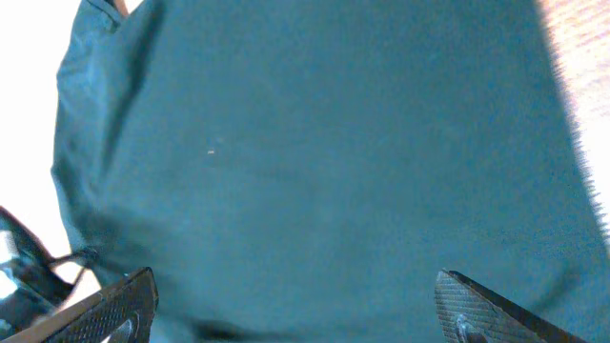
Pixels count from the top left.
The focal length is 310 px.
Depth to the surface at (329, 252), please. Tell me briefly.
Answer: 28.5 centimeters.
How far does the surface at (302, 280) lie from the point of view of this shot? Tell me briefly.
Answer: 30.4 centimeters.
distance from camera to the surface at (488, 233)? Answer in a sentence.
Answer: It's about 22.1 centimeters away.
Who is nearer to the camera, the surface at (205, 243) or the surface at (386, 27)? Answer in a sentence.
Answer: The surface at (386, 27) is nearer.
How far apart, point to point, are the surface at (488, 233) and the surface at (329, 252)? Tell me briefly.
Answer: Approximately 13.0 centimeters.
